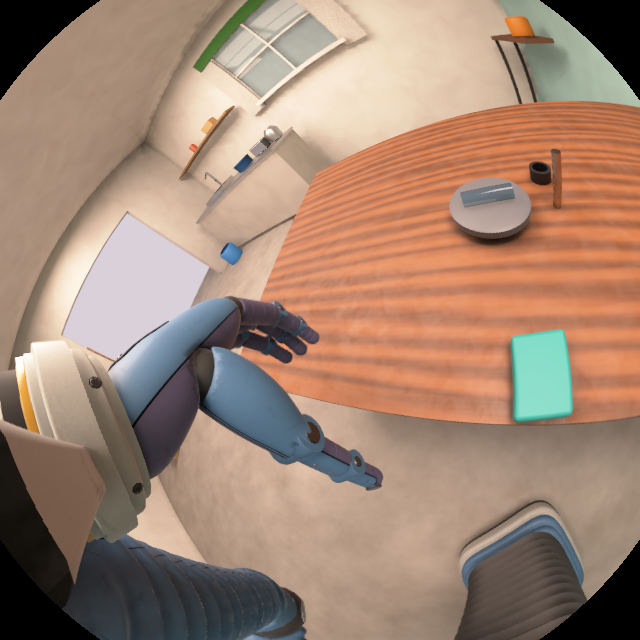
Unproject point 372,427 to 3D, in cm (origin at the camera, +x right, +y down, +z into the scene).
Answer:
(26.8, 54.8, 108.7)

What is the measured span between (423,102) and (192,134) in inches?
128.27

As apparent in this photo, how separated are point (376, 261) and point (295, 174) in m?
2.228

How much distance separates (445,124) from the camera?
1.910 feet

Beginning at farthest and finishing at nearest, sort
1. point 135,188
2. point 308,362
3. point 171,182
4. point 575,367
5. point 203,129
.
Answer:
point 171,182
point 135,188
point 203,129
point 308,362
point 575,367

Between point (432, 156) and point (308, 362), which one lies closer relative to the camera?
point (308, 362)

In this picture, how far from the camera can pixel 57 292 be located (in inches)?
67.10

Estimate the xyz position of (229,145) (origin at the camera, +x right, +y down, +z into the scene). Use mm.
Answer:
(-1361, -2625, 2648)

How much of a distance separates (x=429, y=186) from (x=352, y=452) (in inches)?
25.36

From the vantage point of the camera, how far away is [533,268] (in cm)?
27.2

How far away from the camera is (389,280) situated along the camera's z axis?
47.1cm

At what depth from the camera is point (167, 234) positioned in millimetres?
3042

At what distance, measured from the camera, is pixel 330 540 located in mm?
869

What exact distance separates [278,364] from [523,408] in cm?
52.5

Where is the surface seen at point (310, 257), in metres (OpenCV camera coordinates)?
(-0.029, -0.193, 0.705)

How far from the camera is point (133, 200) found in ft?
8.287

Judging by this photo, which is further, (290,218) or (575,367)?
(290,218)

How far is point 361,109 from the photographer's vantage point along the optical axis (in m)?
1.887

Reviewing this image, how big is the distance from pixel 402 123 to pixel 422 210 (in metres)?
2.563

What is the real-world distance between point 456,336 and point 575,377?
0.695 ft

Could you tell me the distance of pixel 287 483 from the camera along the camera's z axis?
1.220 metres

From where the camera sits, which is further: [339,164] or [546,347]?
[339,164]

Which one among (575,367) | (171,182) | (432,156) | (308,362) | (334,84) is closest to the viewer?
(575,367)
